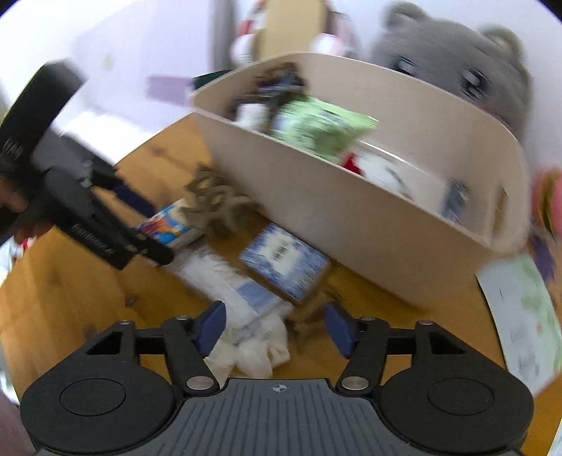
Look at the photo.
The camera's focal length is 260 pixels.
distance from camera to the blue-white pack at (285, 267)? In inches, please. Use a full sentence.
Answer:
The blue-white pack at (285, 267) lies at roughly 9.1 in from the camera.
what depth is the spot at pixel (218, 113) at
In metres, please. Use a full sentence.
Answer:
In camera coordinates, the spot at pixel (218, 113) has a depth of 0.255 m.
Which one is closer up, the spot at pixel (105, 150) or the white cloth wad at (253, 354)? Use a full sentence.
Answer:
Measured from the camera, the closer of the spot at pixel (105, 150) and the white cloth wad at (253, 354) is the white cloth wad at (253, 354).
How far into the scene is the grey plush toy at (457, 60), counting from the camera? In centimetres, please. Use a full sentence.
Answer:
The grey plush toy at (457, 60) appears at a camera distance of 21.3 cm.
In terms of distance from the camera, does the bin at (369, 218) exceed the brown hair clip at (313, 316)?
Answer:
No
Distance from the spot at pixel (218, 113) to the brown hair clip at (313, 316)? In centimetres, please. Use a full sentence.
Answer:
The 3D distance between the brown hair clip at (313, 316) and the spot at pixel (218, 113) comes to 22.8 cm.
